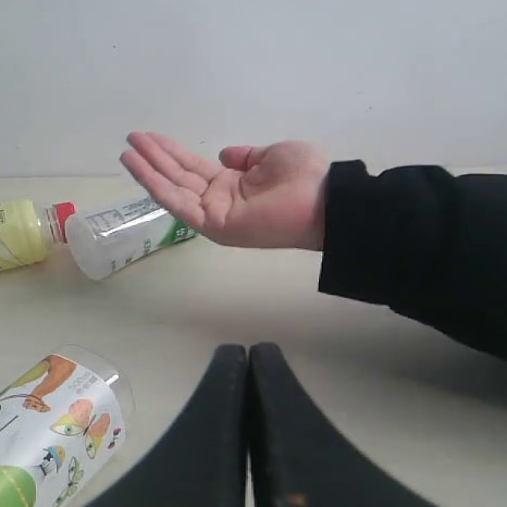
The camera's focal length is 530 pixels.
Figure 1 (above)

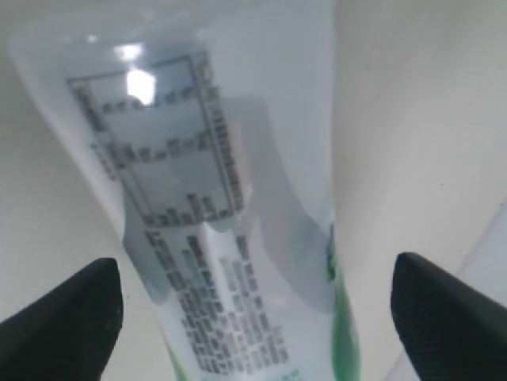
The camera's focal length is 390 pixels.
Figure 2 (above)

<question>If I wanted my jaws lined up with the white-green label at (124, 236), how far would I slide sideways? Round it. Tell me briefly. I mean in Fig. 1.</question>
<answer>It's 10 cm to the left.</answer>
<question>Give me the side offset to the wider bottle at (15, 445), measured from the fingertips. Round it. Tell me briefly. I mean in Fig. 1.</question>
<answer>Best guess: 11 cm to the left.</answer>
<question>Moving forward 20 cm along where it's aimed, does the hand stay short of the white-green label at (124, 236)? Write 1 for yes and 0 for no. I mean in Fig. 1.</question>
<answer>1</answer>
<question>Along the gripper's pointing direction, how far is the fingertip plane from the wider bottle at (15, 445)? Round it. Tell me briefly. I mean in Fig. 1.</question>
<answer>Around 12 cm to go.</answer>
